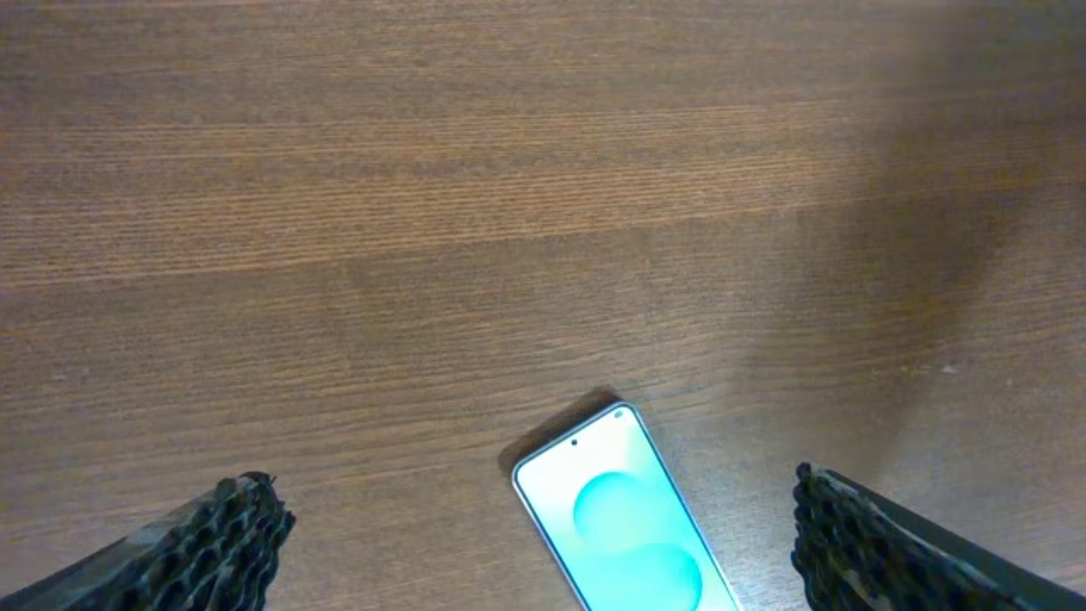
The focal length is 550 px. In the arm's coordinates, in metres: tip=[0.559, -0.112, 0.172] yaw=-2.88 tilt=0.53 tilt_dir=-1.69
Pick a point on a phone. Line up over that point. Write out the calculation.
Phone: at (594, 484)
Going straight down, the gripper lands at: (465, 388)
Error right in the image ≈ 0.063 m
Error up in the image ≈ -0.048 m
Image right, in the arm's axes = (cos(yaw), sin(yaw)) = (cos(-2.88), sin(-2.88)) = (-0.966, -0.259)
Image up, in the arm's axes = (-sin(yaw), cos(yaw)) = (0.259, -0.966)
Move = error right × image right + error up × image up = 0.063 × (-0.966, -0.259) + (-0.048) × (0.259, -0.966) = (-0.073, 0.030) m
Goal = tip + move = (0.559, -0.112) + (-0.073, 0.030) = (0.486, -0.082) m
Length of the move = √((-0.073)² + 0.030²) = 0.079 m
Already lined up (within 0.02 m)? 0.079 ≥ 0.02, so no
